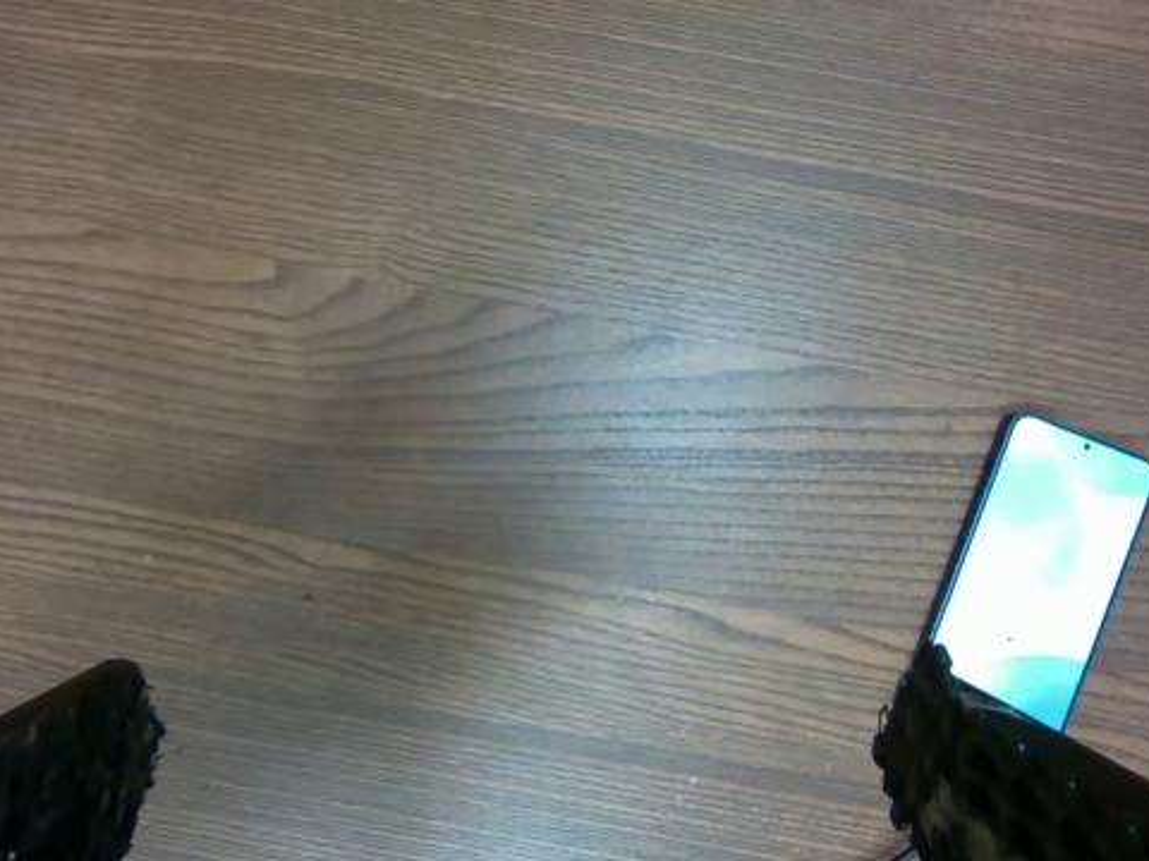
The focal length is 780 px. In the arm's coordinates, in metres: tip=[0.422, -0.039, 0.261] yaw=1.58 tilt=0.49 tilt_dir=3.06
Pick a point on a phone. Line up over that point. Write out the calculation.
Phone: at (1061, 505)
Spot straight below the gripper: (500, 520)
Offset right in the image ≈ 0.262 m
Offset up in the image ≈ 0.011 m
Image right, in the arm's axes = (cos(yaw), sin(yaw)) = (cos(1.58), sin(1.58)) = (-0.009, 1.000)
Image up, in the arm's axes = (-sin(yaw), cos(yaw)) = (-1.000, -0.009)
Move = offset right * image right + offset up * image up = 0.262 * (-0.009, 1.000) + 0.011 * (-1.000, -0.009) = (-0.013, 0.262) m
Goal = tip + move = (0.422, -0.039) + (-0.013, 0.262) = (0.409, 0.223) m
Length of the move = sqrt((-0.013)^2 + 0.262^2) = 0.262 m
Lined up to begin with (within 0.02 m)? 0.262 >= 0.02, so no
